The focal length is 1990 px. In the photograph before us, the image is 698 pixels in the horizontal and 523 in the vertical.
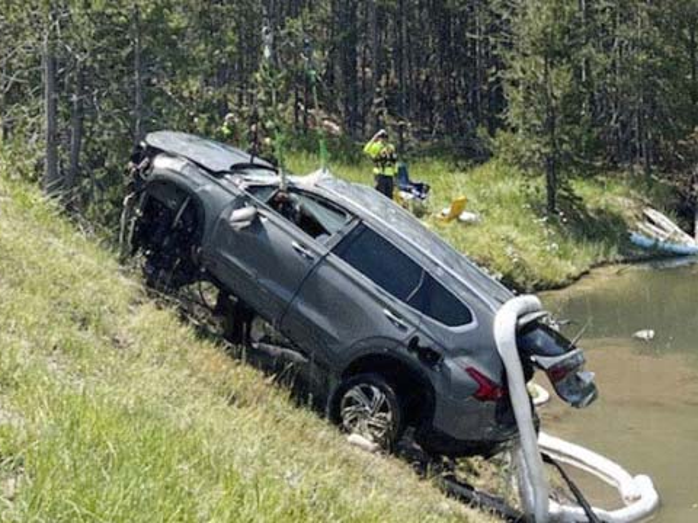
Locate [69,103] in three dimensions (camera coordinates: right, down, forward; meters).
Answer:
(-3.30, -1.86, 23.39)

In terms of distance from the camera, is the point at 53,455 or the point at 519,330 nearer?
the point at 53,455

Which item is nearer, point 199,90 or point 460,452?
point 460,452

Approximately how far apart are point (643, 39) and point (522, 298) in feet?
156

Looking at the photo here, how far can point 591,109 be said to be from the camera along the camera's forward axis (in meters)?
59.3

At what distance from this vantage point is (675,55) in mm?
61270

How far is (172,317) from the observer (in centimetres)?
1705

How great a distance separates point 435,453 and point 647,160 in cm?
4589

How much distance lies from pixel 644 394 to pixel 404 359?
9830 millimetres

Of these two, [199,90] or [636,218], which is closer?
[199,90]

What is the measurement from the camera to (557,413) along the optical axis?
22199mm

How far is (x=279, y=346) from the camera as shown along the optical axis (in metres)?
16.9

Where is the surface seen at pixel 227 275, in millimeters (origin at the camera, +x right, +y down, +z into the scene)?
(-1001, 114, 16396)

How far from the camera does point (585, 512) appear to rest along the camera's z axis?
49.1 feet

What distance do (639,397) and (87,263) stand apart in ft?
27.7

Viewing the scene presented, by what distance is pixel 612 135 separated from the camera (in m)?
63.3

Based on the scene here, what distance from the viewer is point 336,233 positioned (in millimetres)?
15851

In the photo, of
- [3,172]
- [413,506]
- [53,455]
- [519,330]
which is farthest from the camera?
[3,172]

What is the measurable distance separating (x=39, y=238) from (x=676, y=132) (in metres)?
44.4

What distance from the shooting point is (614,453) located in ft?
64.4

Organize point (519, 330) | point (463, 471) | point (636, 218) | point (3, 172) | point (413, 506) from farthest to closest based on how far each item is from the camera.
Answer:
point (636, 218)
point (3, 172)
point (463, 471)
point (519, 330)
point (413, 506)

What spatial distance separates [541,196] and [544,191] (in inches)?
20.0

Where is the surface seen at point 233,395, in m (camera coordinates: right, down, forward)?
(-0.82, 0.95, 14.09)
